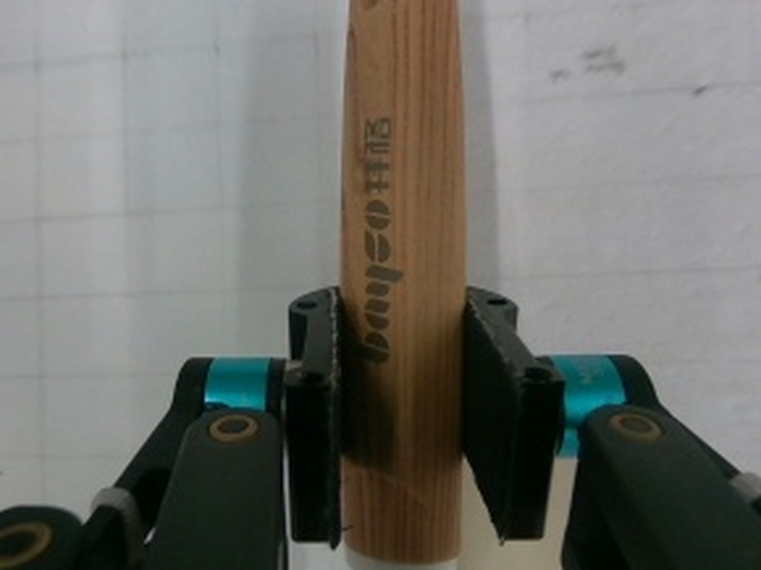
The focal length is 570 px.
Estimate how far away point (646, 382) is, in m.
0.078
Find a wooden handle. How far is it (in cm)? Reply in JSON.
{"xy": [402, 137], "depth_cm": 8.9}
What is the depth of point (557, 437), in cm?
7.4
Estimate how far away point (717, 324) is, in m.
0.120
